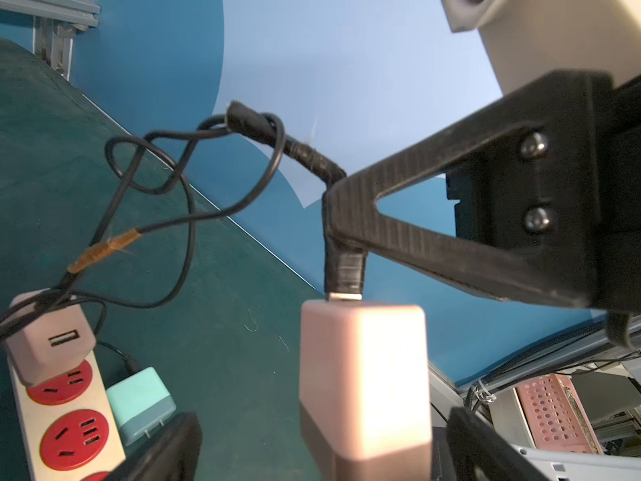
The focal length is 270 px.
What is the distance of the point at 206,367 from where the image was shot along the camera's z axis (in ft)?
0.958

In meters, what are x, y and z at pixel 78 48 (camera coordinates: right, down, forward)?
(-0.361, -0.267, 0.424)

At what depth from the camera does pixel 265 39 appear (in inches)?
14.35

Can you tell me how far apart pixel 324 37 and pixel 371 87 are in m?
0.080

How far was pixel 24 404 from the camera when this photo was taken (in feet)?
0.606

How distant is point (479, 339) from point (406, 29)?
0.515 m

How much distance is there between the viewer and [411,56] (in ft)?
1.094

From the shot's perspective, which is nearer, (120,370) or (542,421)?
(120,370)

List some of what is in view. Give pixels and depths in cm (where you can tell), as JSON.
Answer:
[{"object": "teal adapter", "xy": [140, 404], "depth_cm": 22.2}, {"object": "black cable", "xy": [344, 267]}]

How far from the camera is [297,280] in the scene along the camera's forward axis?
1.538ft

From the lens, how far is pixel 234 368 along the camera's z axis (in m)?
0.310

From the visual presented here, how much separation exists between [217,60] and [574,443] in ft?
2.852

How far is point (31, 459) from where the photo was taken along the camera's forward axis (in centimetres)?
17.3

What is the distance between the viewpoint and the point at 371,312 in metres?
0.073

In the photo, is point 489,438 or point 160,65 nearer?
point 489,438

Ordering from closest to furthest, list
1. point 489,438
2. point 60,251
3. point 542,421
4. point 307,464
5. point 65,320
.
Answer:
point 489,438 → point 65,320 → point 60,251 → point 307,464 → point 542,421

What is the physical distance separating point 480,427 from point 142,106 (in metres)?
0.550

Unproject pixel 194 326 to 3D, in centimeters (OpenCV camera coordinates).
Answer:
(-14.6, 9.5, 31.1)
